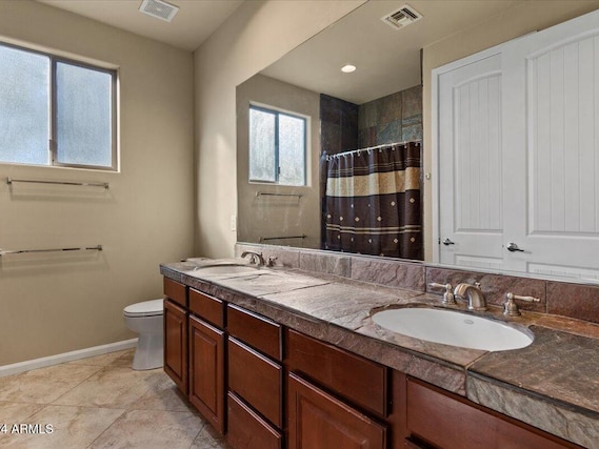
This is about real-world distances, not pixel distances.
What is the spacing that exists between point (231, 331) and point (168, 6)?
2.44 m

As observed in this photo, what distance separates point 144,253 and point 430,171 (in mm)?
2562

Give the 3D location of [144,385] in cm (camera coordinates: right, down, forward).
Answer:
(-103, 107, 231)

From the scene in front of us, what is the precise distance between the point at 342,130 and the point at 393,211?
522 millimetres

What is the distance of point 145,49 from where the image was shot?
9.90 ft

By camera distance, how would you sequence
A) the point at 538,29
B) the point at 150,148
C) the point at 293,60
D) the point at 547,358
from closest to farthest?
the point at 547,358, the point at 538,29, the point at 293,60, the point at 150,148

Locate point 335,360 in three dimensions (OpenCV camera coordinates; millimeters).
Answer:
(101, 378, 942)

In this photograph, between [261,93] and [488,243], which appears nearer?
[488,243]

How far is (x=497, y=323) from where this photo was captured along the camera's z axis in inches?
37.3

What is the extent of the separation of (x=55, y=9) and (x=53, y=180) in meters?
1.28

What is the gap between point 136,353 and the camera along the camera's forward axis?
261 centimetres

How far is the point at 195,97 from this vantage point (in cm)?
327

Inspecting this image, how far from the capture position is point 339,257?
1.76 m

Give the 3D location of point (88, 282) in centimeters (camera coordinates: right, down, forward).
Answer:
(-167, 46, 278)

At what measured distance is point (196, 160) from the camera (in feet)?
10.7

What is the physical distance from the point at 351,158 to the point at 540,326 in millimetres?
1097

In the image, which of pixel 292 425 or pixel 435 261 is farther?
pixel 435 261

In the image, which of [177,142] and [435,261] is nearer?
[435,261]

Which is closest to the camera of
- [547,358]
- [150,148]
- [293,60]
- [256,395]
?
[547,358]

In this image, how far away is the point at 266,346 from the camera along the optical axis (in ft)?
4.07

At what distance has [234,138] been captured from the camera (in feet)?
8.65

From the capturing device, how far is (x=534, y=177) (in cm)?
105

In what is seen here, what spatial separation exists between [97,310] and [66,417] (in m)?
1.03
